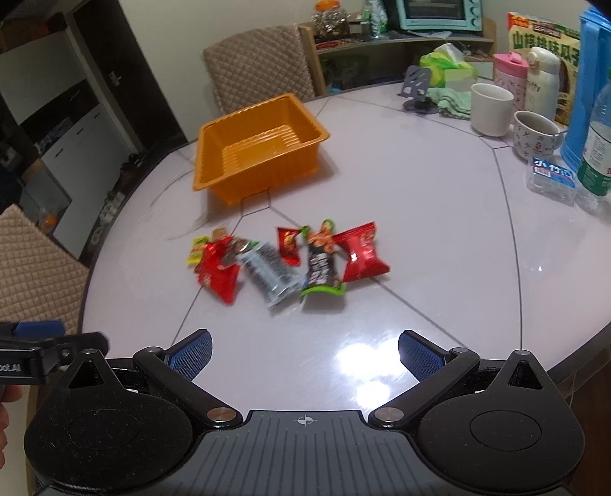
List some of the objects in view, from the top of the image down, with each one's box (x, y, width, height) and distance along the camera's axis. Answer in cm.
beige quilted chair: [203, 25, 112, 89]; 101.3 cm
white mug: [471, 83, 44, 54]; 36.4 cm
orange plastic basket: [193, 94, 137, 111]; 54.7 cm
black green snack packet: [301, 219, 44, 77]; 29.3 cm
red snack packet: [333, 222, 57, 60]; 29.2 cm
red snack packet: [277, 227, 24, 39]; 34.2 cm
red snack packet: [197, 237, 43, 67]; 33.1 cm
clear plastic snack packet: [236, 243, 67, 65]; 30.9 cm

